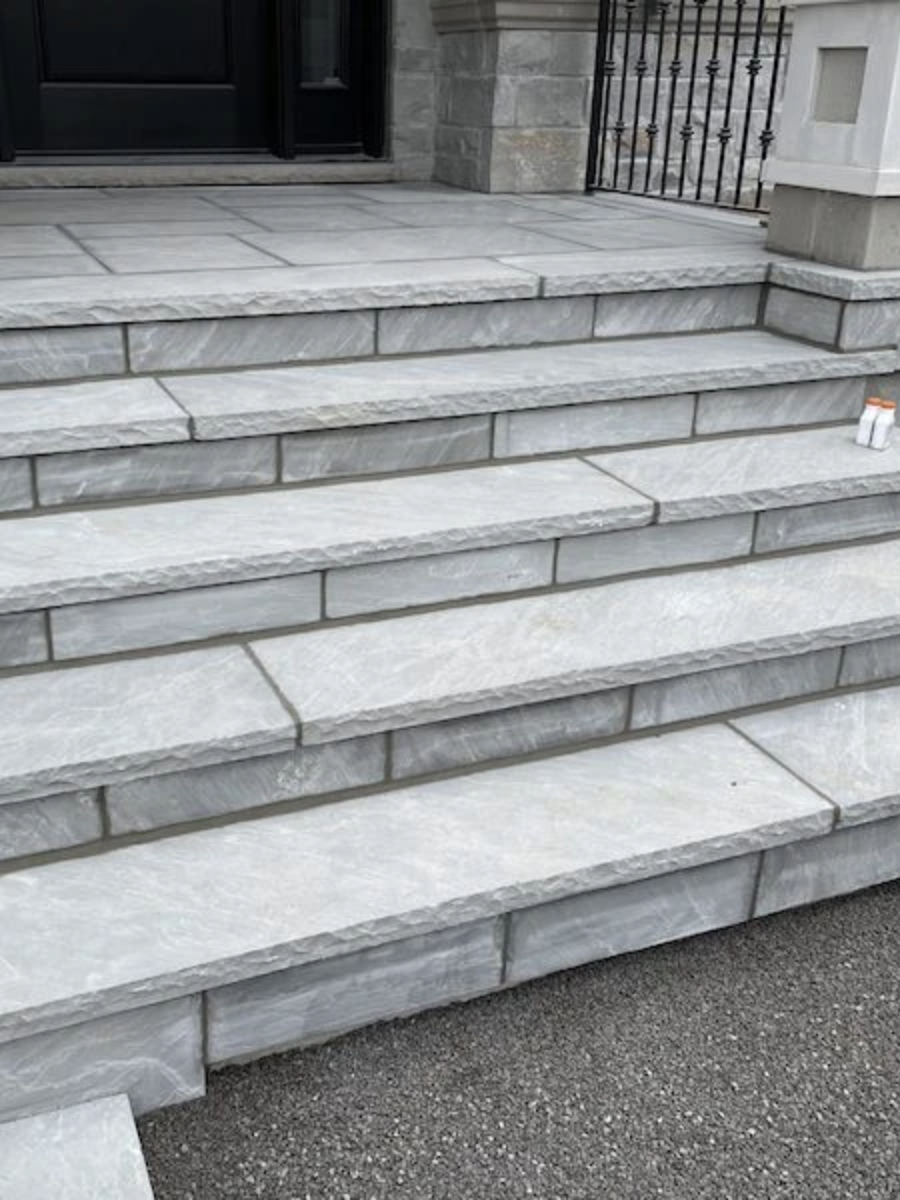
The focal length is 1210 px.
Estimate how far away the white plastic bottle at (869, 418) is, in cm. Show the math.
Opposite edges: (873, 396), (862, 446)
True size ≈ 13.3 cm
Apparent size = sqrt((873 - 862)^2 + (446 - 396)^2) = 51 px
Distance = focal length * true size / apparent size = 1210 * 13.3 / 51 = 315.5 cm
